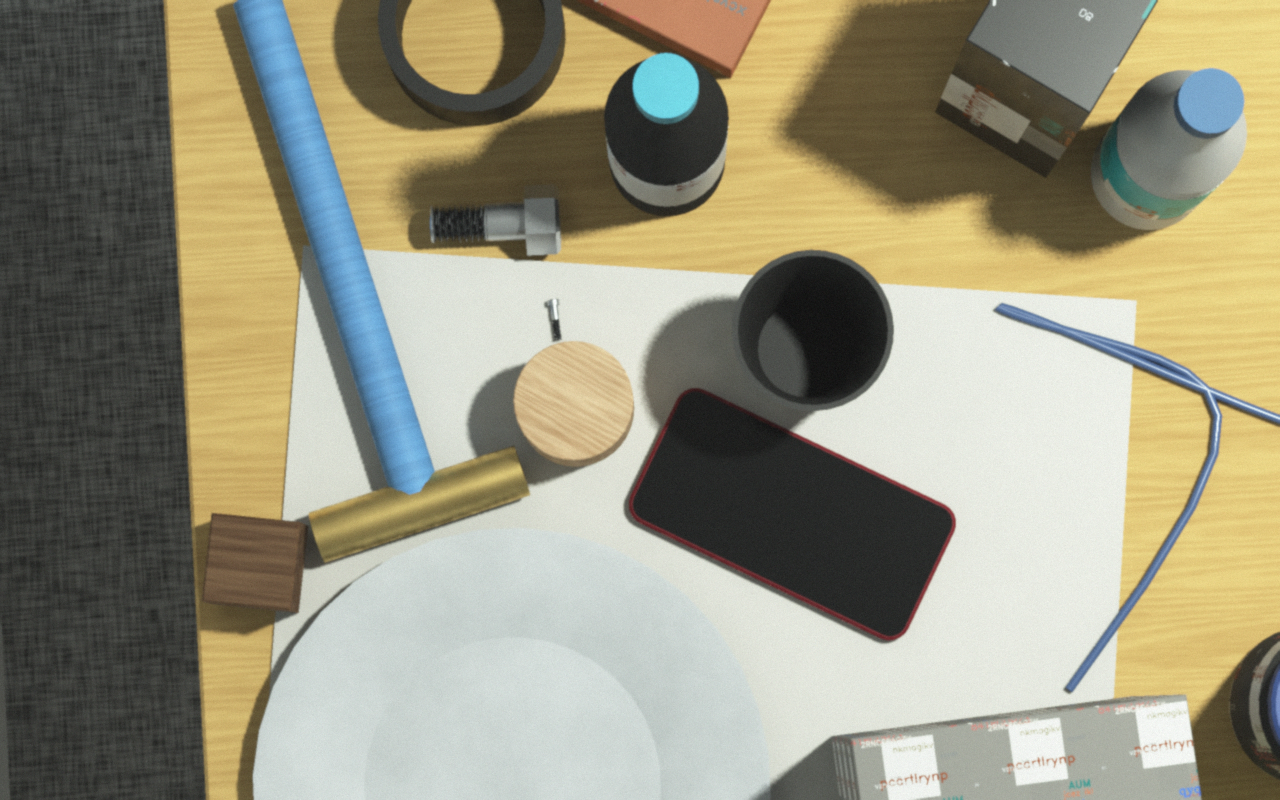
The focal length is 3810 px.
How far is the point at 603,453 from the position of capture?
6.273 feet

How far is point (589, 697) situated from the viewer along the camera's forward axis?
1940 mm

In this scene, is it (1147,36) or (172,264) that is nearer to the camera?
(1147,36)

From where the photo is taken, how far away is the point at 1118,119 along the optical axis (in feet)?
6.094

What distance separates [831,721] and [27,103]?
1065mm

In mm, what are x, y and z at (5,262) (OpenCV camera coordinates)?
(-460, -100, 2765)

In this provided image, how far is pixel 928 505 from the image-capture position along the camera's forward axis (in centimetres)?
194.2

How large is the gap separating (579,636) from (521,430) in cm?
11.5

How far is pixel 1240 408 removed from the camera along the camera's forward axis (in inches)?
76.76

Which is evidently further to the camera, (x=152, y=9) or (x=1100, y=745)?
(x=152, y=9)

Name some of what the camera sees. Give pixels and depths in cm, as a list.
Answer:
- cylinder [574,403]: 190.5 cm

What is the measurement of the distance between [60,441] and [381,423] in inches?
34.30

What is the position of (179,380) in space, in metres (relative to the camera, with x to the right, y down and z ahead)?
(-0.333, -0.014, 2.757)

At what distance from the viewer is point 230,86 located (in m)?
1.973

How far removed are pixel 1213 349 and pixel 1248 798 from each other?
230 millimetres

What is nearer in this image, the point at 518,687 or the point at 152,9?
the point at 518,687

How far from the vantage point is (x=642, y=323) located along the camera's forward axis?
1.960 m

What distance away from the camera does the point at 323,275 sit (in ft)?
6.376
